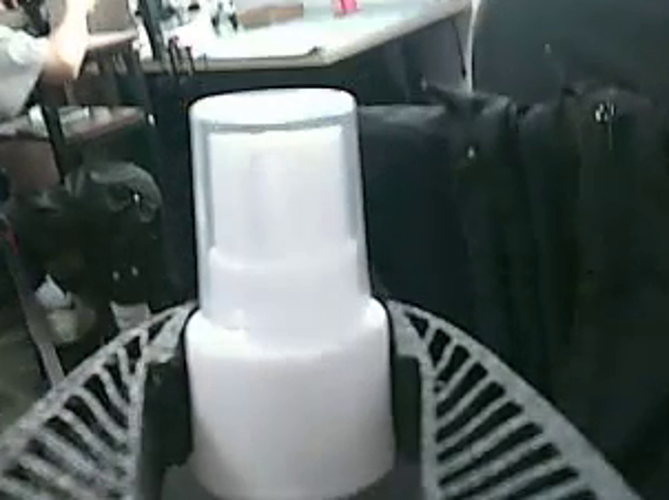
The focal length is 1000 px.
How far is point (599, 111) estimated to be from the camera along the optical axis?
58.0cm

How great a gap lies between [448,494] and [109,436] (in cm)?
3.5

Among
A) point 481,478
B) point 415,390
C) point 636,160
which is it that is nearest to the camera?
point 481,478

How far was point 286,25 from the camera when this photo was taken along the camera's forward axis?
8.112 ft

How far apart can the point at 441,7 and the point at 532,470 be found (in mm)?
2438

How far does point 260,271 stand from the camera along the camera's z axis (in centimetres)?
11.7

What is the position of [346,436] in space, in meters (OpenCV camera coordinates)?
(0.001, 0.022, 0.121)

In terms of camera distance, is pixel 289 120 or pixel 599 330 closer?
pixel 289 120

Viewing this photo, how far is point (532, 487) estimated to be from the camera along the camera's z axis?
0.317 feet

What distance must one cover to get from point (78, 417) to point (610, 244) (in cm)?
52.7

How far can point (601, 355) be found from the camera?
2.060 ft

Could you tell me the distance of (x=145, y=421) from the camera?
0.357 feet

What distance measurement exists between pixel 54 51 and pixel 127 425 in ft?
6.125

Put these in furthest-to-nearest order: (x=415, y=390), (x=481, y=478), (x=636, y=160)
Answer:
(x=636, y=160), (x=415, y=390), (x=481, y=478)

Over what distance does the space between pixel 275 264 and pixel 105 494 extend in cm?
3.2

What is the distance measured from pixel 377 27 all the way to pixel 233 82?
34.5 centimetres

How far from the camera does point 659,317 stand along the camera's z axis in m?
0.606

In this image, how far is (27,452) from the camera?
10.2 cm

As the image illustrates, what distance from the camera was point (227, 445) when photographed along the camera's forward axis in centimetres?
12.2

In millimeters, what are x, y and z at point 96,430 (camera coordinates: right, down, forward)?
(-24, 18, 106)

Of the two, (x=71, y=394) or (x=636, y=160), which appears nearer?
(x=71, y=394)

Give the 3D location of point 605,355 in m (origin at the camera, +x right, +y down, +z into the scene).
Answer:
(0.167, 0.064, 0.627)

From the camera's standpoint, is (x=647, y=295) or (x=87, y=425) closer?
(x=87, y=425)
